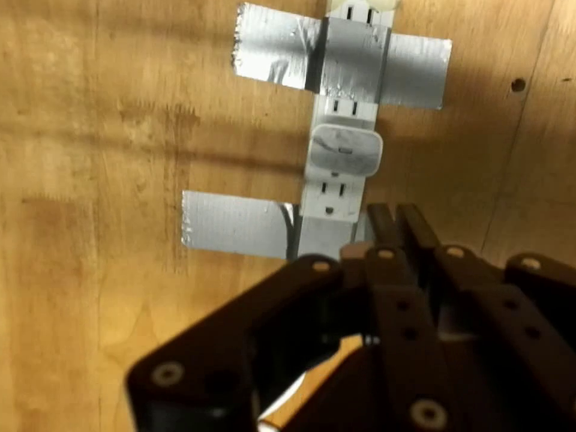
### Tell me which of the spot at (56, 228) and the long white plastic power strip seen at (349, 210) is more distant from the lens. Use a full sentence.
Depth comparison of the spot at (56, 228) and the long white plastic power strip seen at (349, 210): the farther is the spot at (56, 228).

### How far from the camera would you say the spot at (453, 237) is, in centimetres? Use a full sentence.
The range from the camera to the spot at (453, 237) is 34.2 centimetres.

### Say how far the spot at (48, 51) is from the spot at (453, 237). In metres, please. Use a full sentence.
Measured point to point, the spot at (48, 51) and the spot at (453, 237) are 0.327 metres apart.

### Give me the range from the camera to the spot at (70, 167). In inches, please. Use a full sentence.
In camera coordinates, the spot at (70, 167) has a depth of 13.7 inches.

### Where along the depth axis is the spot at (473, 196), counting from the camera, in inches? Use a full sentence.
The spot at (473, 196) lies at roughly 13.0 inches from the camera.

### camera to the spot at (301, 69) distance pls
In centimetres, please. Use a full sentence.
The spot at (301, 69) sits 31.3 centimetres from the camera.

